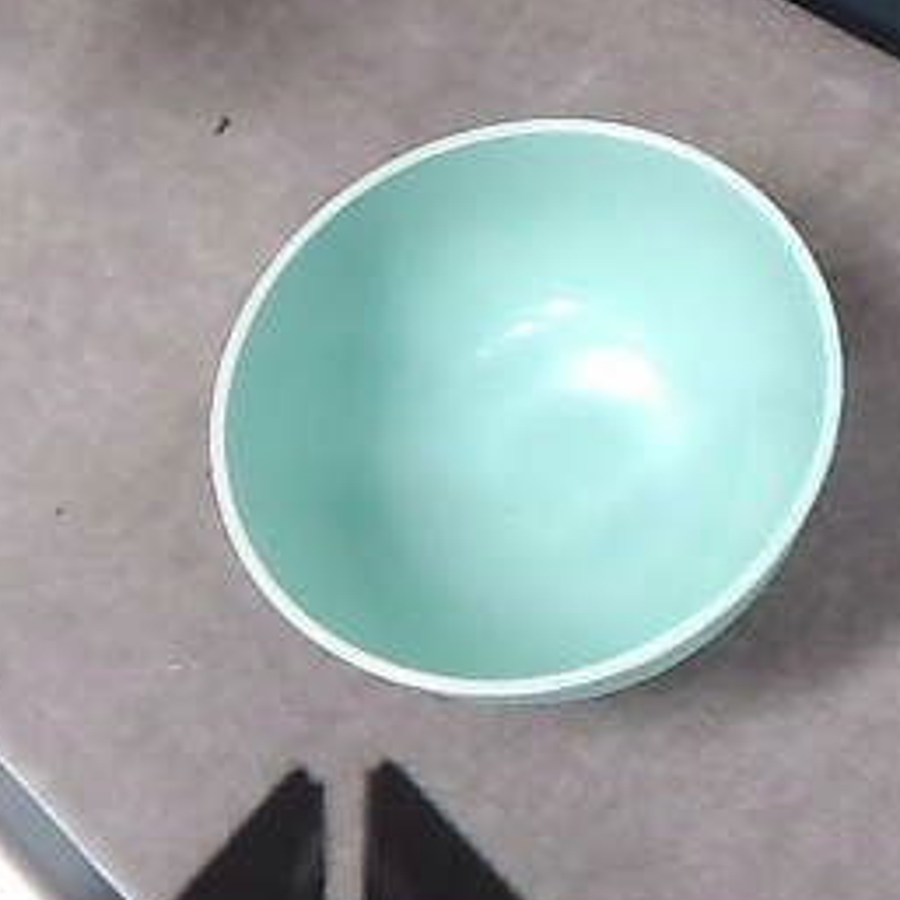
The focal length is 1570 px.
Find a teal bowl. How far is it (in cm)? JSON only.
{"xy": [523, 442], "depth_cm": 34.7}
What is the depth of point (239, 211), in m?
0.40
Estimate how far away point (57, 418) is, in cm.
39.3
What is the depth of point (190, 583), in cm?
36.3
